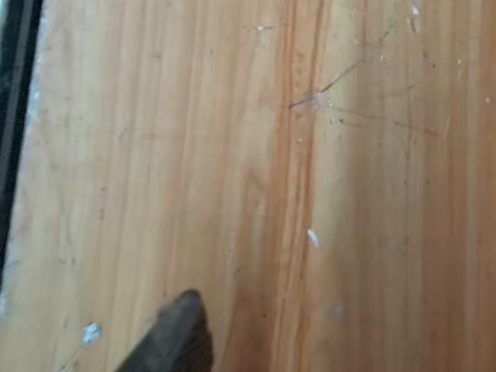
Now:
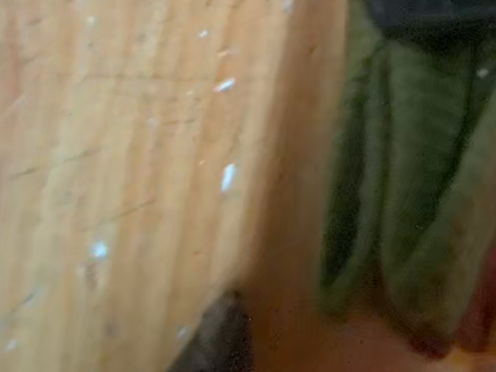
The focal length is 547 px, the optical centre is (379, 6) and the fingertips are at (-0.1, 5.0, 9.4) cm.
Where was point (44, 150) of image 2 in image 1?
out of view
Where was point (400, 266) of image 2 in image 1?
out of view
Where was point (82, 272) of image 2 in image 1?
[409, 22]
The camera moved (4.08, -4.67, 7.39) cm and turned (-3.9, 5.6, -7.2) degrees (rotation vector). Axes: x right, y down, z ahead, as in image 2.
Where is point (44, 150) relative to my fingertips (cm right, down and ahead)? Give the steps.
In image 1: out of view, so can't triangulate
Estimated depth ≈ 8.6 cm
Right of the camera ≈ -5.3 cm
Down from the camera ≈ 2.1 cm
Offset = (right, down, depth) - fingertips = (-5.3, 2.1, 8.6) - (-0.1, 5.0, 9.4) = (-5.2, -2.9, -0.8) cm
Would the fingertips close on that exact spot? no
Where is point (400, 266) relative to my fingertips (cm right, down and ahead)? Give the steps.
In image 1: out of view, so can't triangulate
Estimated depth ≈ 10.6 cm
Right of the camera ≈ 0.4 cm
Down from the camera ≈ 4.7 cm
Offset = (right, down, depth) - fingertips = (0.4, 4.7, 10.6) - (-0.1, 5.0, 9.4) = (0.5, -0.3, 1.2) cm
Would the fingertips close on that exact spot? maybe
